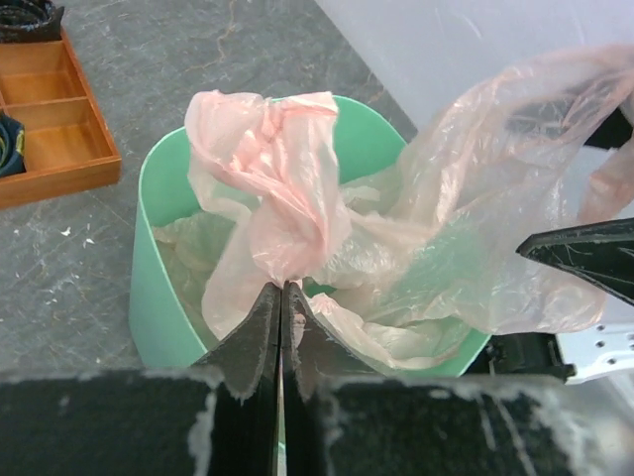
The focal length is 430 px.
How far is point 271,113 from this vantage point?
0.127m

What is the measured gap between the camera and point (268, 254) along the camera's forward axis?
132 mm

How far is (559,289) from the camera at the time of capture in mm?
248

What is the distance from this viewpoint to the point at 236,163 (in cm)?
12.5

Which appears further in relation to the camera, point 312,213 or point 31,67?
point 31,67

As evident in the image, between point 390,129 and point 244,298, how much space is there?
0.700ft

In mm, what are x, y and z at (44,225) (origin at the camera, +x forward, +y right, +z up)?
(428, -287, 13)

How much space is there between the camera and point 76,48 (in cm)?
53.9

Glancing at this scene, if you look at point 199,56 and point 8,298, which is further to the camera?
point 199,56

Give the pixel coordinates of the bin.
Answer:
[158, 288]

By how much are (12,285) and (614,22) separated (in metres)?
0.772

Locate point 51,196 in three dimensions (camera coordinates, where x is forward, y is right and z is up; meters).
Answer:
(0.442, -0.289, 0.045)

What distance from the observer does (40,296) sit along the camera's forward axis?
0.398m

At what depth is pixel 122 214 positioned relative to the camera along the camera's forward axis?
47.2 centimetres

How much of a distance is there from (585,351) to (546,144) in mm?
317

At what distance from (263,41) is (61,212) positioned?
442mm

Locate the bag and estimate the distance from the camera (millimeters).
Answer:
[286,189], 125 millimeters

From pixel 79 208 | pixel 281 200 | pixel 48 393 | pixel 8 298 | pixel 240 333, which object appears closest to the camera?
pixel 48 393

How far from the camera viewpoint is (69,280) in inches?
16.43
